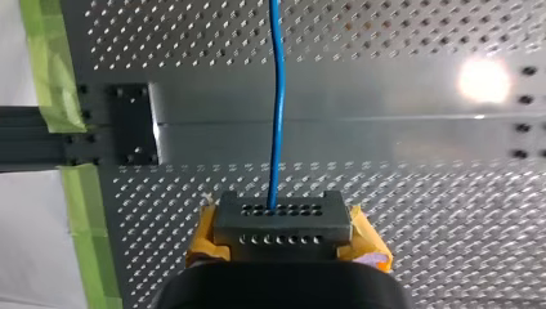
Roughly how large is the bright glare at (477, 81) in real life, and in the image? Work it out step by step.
Real span ≈ 5.1 cm
Opposite edges: (459, 81), (509, 81)
Span in pixels = 509 − 459 = 50 px
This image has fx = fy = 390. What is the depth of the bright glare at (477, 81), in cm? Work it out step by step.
Depth = focal length × real span ÷ span in pixels = 390 × 5.1 ÷ 50 = 39.8 cm
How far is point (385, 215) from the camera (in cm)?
46.7
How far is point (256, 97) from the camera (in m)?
0.446
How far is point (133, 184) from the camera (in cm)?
49.1
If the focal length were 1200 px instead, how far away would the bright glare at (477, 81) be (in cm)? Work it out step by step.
Depth = focal length × real span ÷ span in pixels = 1200 × 5.1 ÷ 50 = 122.4 cm
